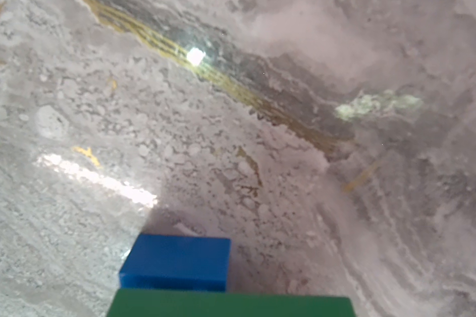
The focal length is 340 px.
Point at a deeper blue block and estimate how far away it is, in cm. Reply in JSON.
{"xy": [169, 263], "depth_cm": 10.4}
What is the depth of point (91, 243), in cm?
12.0
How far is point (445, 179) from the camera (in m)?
0.102
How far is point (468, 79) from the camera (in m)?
0.092
